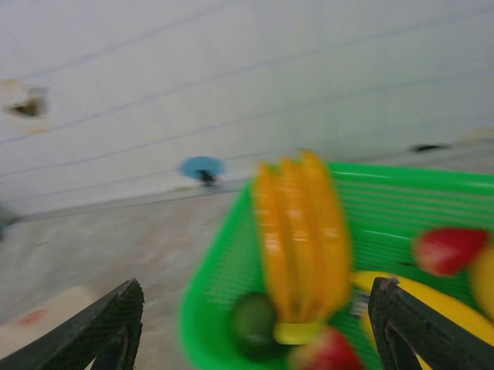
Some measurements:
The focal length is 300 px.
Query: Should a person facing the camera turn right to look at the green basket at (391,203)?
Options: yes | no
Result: no
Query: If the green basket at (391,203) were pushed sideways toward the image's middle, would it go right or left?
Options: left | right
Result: left
